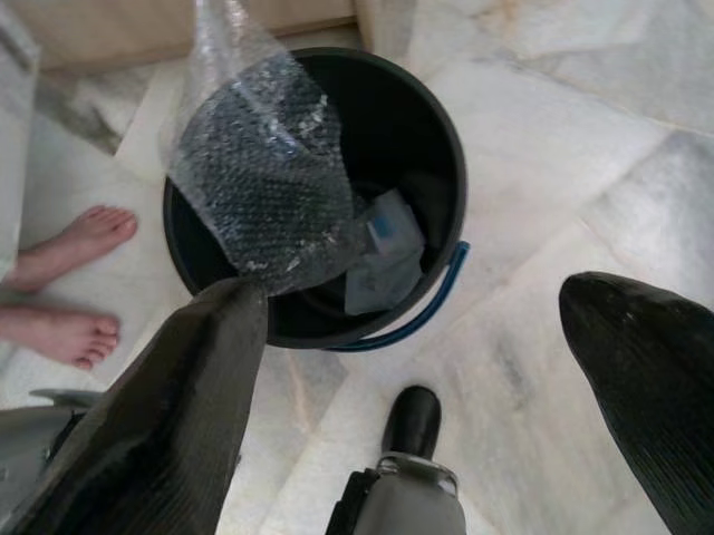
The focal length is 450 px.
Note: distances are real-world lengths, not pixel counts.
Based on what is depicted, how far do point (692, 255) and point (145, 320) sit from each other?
0.81 metres

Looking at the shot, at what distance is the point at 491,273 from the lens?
637 millimetres

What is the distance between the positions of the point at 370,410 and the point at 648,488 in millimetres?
582

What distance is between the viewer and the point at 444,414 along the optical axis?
2.027 ft

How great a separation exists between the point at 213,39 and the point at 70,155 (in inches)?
21.96

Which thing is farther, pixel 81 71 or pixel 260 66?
pixel 81 71

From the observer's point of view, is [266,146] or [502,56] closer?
[266,146]

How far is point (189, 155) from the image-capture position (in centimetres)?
42.1

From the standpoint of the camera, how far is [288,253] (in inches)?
20.43

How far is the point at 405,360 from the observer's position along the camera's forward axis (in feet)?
2.09

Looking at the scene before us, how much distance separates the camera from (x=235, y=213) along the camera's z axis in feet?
1.50

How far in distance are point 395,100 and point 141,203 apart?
1.681 feet

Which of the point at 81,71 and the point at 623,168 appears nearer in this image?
the point at 623,168

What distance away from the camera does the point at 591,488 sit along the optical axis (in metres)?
0.57

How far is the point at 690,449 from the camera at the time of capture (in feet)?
0.21

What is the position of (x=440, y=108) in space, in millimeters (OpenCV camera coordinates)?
(78, -144, 398)

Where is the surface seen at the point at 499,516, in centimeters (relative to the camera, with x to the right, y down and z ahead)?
(19.2, 32.3, 58.7)

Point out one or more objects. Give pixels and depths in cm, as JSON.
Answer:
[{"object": "pale packet", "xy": [379, 255], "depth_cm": 63.0}]
